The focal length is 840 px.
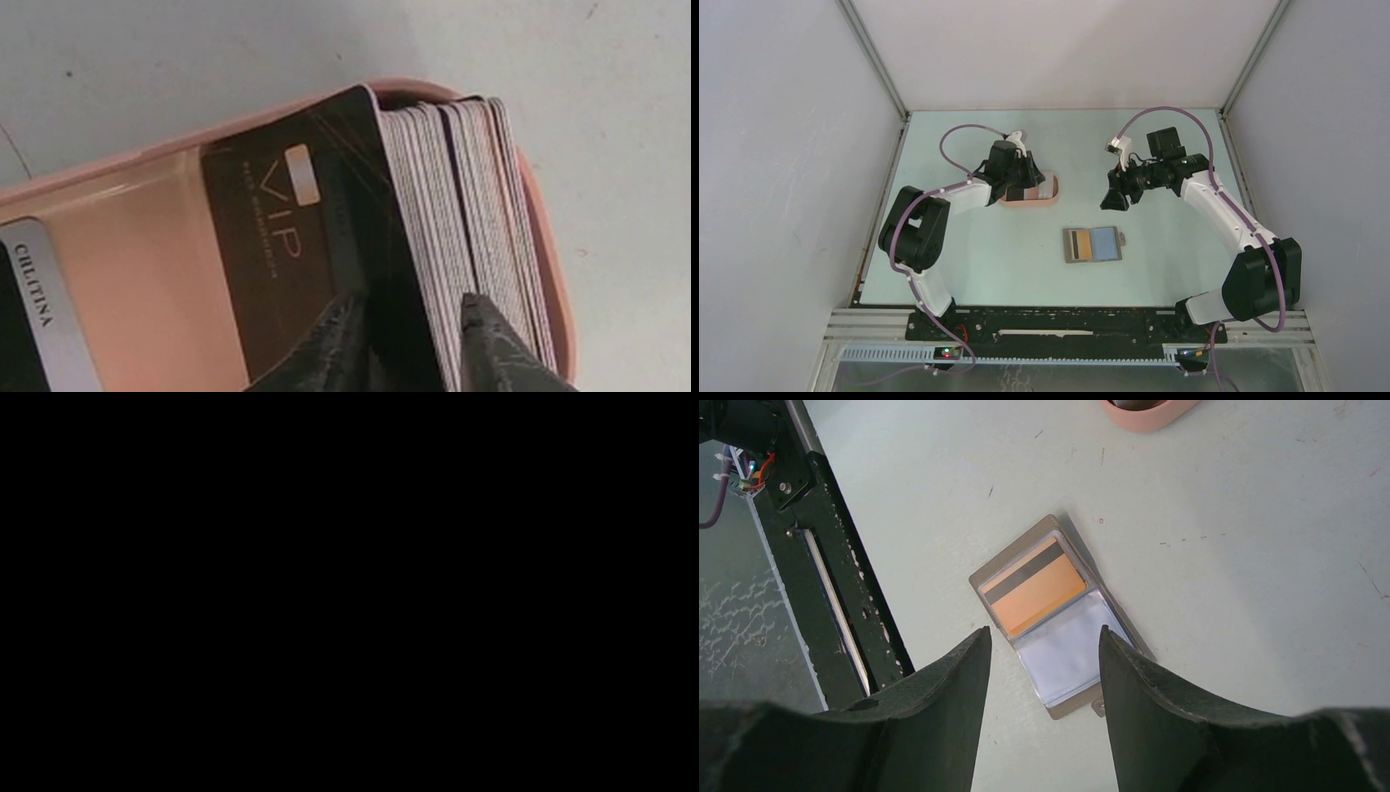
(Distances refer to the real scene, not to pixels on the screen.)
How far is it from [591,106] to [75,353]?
159mm

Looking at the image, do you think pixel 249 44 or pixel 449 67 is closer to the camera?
pixel 249 44

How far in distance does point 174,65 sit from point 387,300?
0.084m

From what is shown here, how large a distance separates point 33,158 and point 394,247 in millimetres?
87

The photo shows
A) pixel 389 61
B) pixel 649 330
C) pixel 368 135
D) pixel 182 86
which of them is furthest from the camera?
pixel 649 330

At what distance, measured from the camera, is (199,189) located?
0.637ft

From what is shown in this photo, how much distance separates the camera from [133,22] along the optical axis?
0.195 metres

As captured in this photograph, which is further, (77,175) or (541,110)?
(541,110)

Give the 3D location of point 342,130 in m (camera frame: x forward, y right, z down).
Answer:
(0.154, 0.000, -0.012)

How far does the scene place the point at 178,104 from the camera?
0.653 feet

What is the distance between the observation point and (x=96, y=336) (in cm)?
18.4

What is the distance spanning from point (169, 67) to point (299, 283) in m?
0.065

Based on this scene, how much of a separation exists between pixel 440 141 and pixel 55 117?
0.087m

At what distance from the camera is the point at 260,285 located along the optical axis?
179mm

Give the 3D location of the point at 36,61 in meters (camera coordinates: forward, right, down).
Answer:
(0.187, -0.066, -0.029)

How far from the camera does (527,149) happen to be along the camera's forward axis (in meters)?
0.239

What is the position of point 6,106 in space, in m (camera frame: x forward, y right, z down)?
(0.185, -0.071, -0.019)

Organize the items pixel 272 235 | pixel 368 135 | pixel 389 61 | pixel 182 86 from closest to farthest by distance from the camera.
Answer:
1. pixel 368 135
2. pixel 272 235
3. pixel 182 86
4. pixel 389 61

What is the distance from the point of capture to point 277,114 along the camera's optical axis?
0.191 metres

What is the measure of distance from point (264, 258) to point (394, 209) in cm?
4.0

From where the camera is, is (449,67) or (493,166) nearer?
(493,166)

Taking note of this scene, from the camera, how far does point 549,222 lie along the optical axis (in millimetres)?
240

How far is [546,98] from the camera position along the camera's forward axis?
0.241 meters
